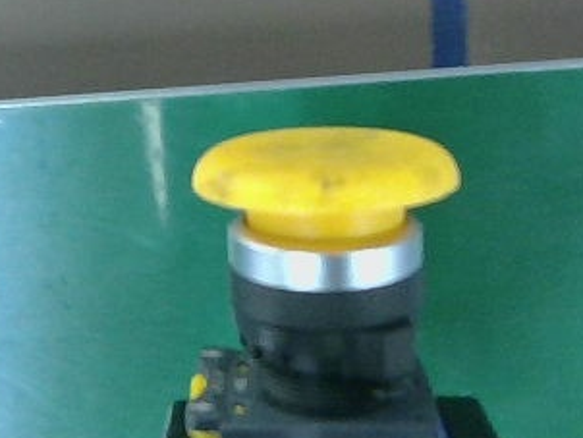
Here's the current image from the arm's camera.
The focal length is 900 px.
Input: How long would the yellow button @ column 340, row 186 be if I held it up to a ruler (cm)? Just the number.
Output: 4.2
